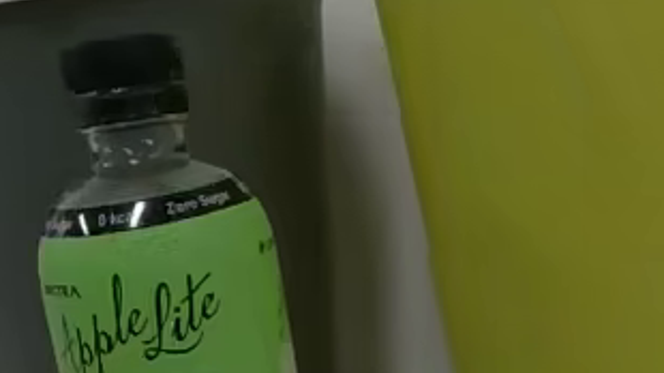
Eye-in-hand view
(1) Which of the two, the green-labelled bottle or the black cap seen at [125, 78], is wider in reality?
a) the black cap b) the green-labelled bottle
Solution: b
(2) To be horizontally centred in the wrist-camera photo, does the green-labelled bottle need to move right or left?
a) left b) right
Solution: b
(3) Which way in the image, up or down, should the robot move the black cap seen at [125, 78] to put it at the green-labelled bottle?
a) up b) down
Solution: b
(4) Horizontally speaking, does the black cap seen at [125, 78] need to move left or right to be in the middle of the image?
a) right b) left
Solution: a
